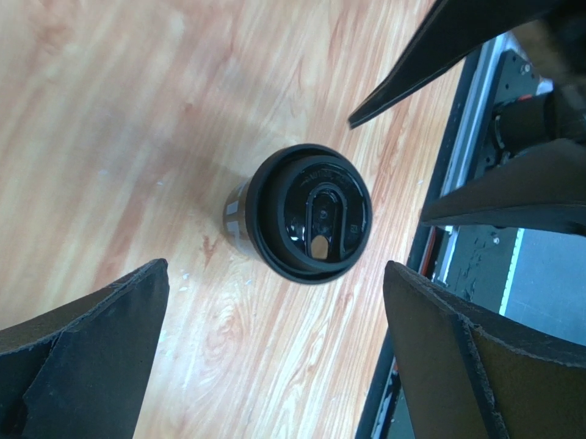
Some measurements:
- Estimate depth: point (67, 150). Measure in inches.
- 10 inches
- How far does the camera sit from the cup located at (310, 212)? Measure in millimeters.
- 235 millimeters
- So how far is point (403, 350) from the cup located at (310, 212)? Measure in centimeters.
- 12 centimeters
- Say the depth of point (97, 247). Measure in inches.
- 11 inches
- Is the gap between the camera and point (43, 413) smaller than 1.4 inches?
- no
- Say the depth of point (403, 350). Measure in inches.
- 5 inches
